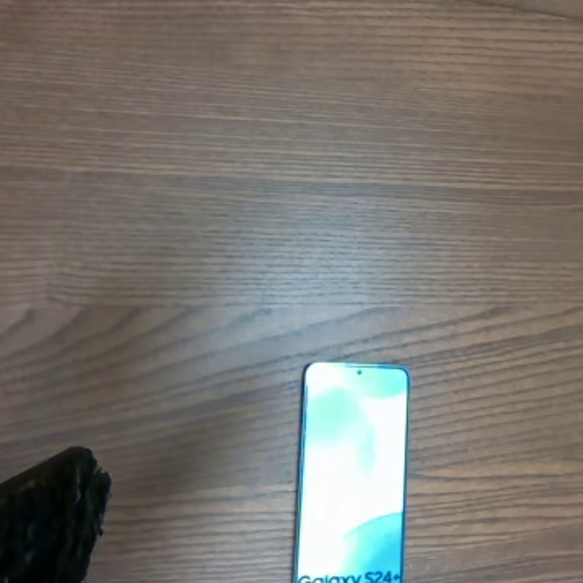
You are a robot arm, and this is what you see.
Operator: From fingertips to the phone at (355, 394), what's the distance?
Robot: Approximately 27.3 cm
